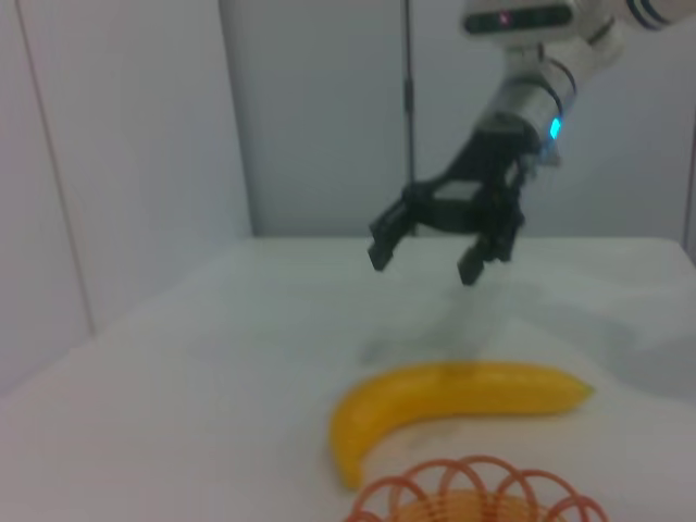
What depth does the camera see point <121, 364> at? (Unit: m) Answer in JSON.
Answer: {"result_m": 0.616}
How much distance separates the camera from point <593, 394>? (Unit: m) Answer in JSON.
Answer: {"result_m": 0.501}
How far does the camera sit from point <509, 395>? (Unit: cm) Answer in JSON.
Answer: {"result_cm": 47.7}
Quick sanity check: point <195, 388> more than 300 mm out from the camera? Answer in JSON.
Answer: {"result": true}
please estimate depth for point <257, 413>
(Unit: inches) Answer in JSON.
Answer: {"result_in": 20.2}
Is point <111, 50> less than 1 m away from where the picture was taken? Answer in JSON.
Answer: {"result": true}
